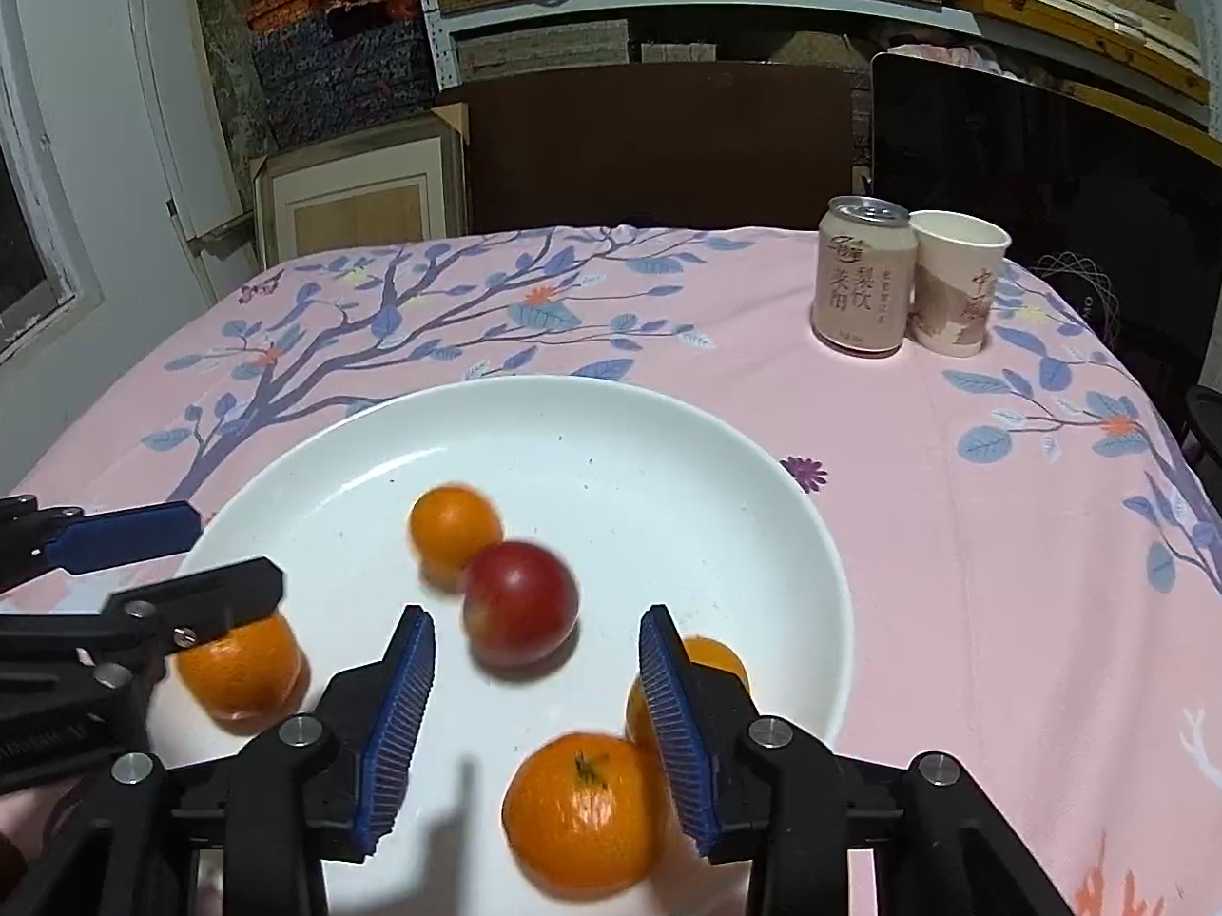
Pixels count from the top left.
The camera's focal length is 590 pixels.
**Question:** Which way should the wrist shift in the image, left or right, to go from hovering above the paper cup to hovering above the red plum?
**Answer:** left

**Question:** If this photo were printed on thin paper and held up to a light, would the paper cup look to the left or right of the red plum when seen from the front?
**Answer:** right

